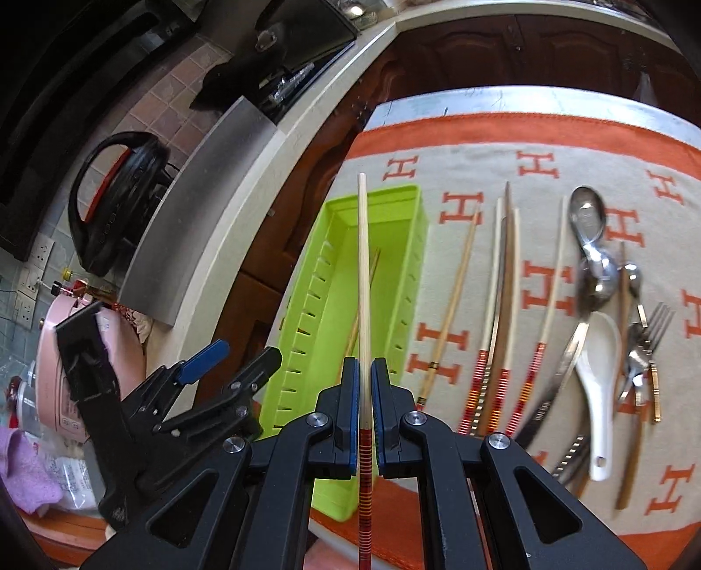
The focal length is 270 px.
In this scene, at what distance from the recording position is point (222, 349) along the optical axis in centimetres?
22.2

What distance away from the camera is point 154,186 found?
0.339m

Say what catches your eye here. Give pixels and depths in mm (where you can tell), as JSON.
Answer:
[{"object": "cream chopstick", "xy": [362, 263]}, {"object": "fork", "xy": [657, 325]}, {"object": "tray", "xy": [381, 193], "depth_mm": 262}, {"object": "white ceramic spoon", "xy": [600, 360]}]

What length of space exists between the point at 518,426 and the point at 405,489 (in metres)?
0.107

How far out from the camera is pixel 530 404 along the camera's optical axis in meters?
0.166

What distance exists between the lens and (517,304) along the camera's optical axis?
19.9 cm

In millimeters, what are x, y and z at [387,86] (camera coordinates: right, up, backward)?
(64, 545, -519)

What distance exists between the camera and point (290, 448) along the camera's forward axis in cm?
6.8

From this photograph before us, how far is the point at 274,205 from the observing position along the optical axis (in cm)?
36.5

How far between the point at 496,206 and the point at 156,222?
1.309 ft

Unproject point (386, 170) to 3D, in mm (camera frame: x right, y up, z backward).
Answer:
(33, 180, -337)

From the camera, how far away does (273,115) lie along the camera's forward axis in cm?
40.0

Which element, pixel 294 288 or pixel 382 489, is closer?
pixel 382 489

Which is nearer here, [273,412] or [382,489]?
[382,489]

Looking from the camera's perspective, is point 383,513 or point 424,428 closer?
point 424,428

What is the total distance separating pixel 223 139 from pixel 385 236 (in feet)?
0.928

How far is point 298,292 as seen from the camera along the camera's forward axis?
0.883 ft

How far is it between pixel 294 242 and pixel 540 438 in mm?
408
